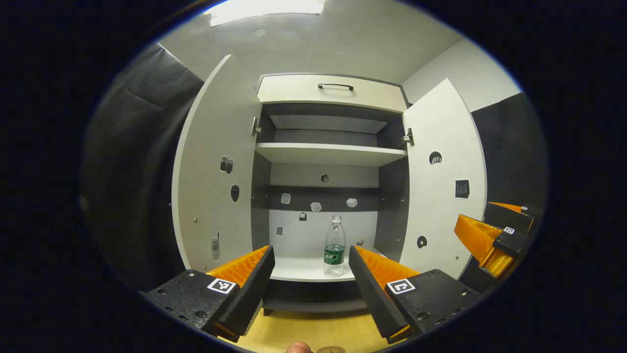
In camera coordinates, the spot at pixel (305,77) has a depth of 43.0 cm.
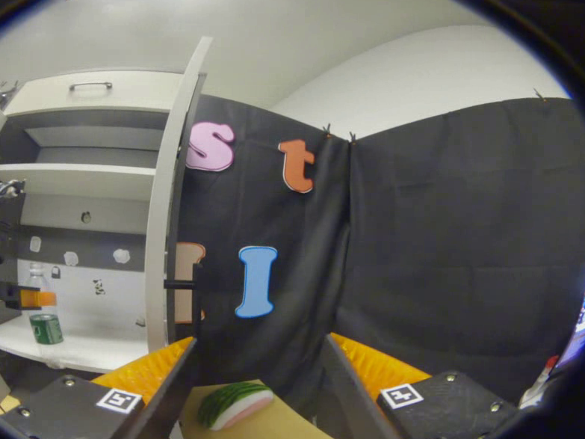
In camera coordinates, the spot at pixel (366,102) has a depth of 140.2 cm.
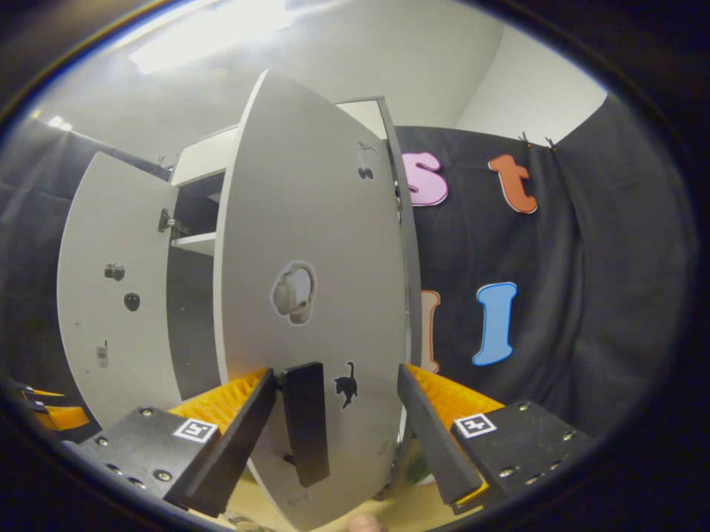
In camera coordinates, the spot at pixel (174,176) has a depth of 43.1 cm.
